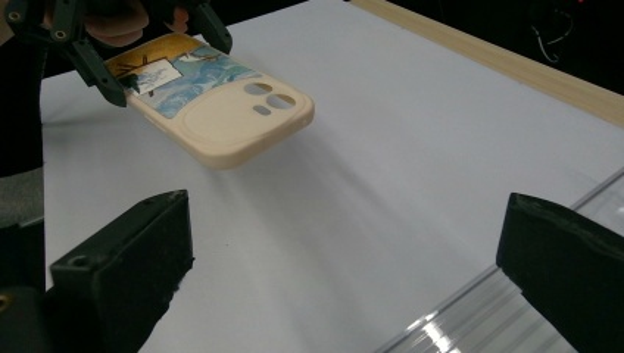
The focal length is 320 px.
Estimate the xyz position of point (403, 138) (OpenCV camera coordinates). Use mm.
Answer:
(93, -38, 322)

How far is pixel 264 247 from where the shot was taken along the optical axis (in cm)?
25.3

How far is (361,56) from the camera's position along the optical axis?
1.452 feet

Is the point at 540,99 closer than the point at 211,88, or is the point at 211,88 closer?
the point at 211,88

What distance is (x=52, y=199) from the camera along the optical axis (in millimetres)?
314

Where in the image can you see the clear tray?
(471, 315)

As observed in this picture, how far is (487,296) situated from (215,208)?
0.726 feet

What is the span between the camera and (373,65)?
1.390 feet

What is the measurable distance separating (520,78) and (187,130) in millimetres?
381

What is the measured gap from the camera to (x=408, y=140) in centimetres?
32.0

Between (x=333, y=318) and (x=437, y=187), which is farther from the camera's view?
(x=437, y=187)

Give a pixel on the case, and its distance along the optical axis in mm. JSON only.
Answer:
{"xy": [221, 111], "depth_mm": 188}

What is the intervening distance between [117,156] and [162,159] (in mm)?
57

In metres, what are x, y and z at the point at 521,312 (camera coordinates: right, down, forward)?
(0.134, 0.087, 0.202)

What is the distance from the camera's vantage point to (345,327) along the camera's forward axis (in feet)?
0.678

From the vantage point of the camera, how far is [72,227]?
0.287 m

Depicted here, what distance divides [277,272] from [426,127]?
0.211m

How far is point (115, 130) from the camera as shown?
1.251 ft

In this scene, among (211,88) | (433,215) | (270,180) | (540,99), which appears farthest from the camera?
(540,99)
